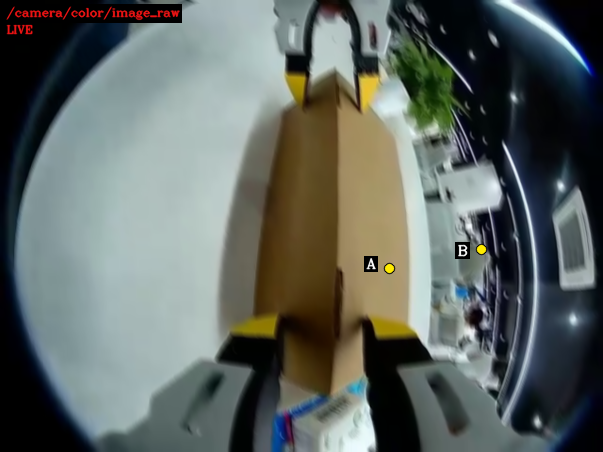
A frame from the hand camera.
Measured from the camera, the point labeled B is one hundred seventy-seven centimetres away.
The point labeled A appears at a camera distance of sixteen centimetres.
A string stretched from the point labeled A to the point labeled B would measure two hundred fifty-three centimetres.
